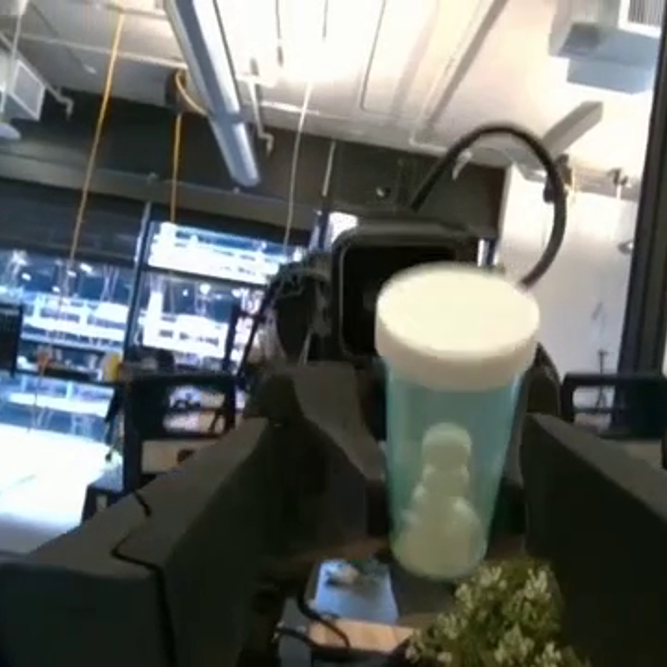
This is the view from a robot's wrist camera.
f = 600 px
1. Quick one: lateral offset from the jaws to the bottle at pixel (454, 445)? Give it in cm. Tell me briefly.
Roughly 0.9cm right for the bottle at pixel (454, 445).
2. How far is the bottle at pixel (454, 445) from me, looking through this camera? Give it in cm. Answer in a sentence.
The depth is 10.0cm.
